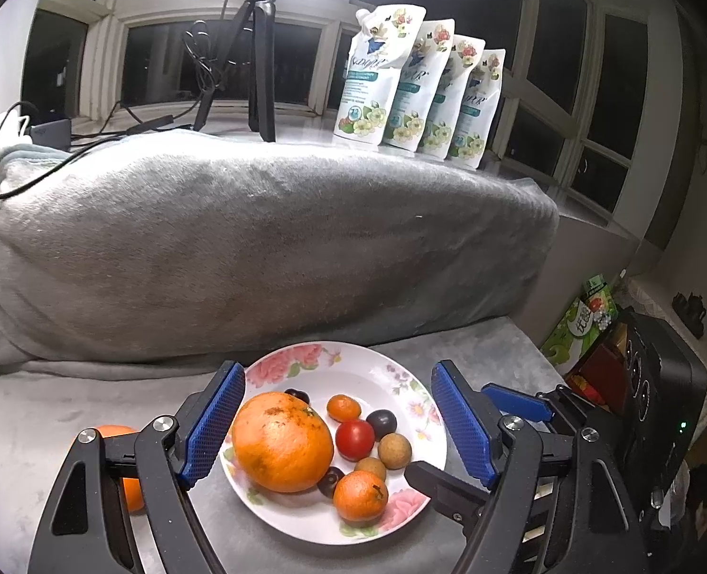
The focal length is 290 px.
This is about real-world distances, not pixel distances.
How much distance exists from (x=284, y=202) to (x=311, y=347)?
5.36 inches

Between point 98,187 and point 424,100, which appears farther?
point 424,100

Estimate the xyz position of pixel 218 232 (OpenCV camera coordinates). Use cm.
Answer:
(-8.6, -3.5, 16.9)

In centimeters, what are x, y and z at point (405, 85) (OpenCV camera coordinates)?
(8.0, -29.4, 34.8)

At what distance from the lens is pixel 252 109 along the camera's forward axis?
28.0 centimetres

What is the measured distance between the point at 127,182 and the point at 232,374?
0.138m

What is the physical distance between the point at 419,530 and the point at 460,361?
20.1 centimetres

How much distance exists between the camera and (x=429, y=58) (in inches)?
12.33

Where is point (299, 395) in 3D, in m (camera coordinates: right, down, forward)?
(-0.044, 0.090, 0.227)

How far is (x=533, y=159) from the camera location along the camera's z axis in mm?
1303

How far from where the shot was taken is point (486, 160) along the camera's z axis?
3.853 feet

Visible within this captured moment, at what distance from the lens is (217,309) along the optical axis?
20.1 cm

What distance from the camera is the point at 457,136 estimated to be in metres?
0.421

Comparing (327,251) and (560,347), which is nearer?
(327,251)

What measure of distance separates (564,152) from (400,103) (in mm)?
1711

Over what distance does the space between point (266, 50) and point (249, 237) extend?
19.2 cm

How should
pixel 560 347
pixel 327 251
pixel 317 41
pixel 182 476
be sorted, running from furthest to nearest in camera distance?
pixel 317 41 > pixel 560 347 > pixel 327 251 > pixel 182 476

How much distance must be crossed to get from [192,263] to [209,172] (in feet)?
0.199

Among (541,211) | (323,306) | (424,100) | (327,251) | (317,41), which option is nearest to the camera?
(327,251)

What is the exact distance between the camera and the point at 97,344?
7.08 inches

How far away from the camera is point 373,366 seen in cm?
26.4

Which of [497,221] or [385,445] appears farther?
[497,221]

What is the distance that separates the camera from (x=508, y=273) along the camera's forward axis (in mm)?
350
